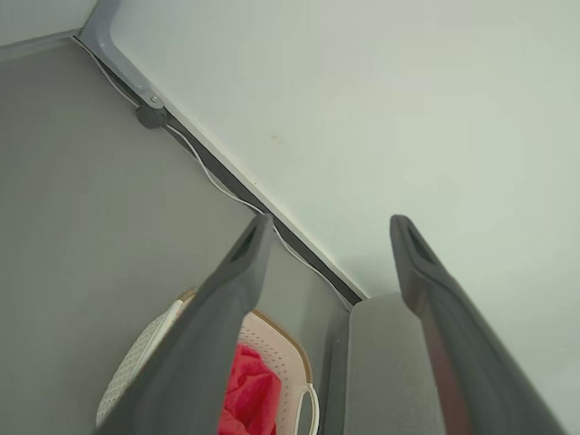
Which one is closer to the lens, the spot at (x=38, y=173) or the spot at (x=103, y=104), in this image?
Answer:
the spot at (x=38, y=173)
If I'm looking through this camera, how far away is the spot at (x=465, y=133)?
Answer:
53.9 centimeters
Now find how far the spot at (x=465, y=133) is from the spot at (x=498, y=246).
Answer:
33.2 centimeters
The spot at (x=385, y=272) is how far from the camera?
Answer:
83.2 centimeters
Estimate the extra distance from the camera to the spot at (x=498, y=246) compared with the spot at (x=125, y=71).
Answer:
12.1 centimeters
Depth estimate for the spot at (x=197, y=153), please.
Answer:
68.5 centimeters
